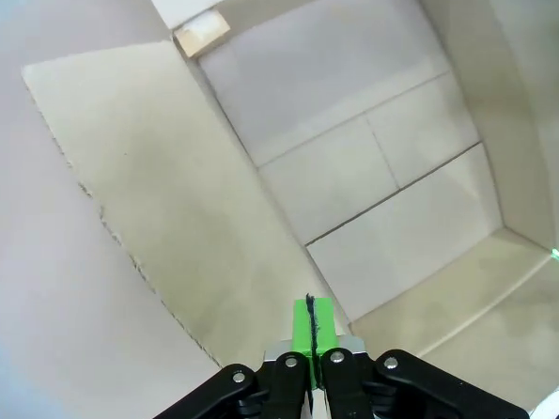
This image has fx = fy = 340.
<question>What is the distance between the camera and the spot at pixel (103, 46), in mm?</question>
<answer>288</answer>
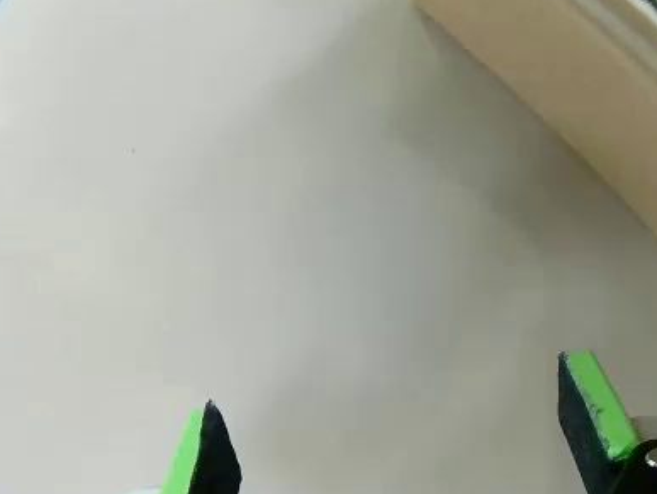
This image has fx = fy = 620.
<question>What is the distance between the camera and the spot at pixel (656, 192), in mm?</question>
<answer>200</answer>
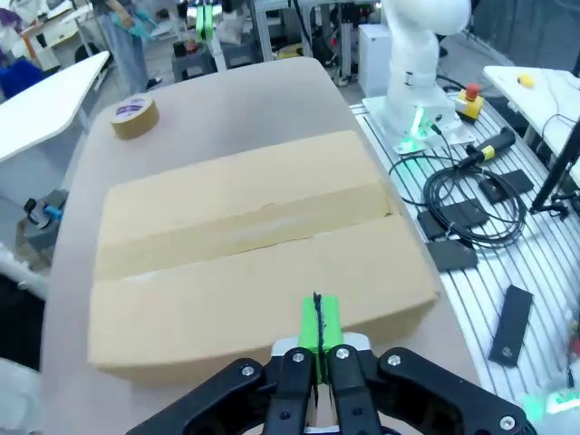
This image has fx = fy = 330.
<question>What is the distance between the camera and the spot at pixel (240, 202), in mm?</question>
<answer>364</answer>
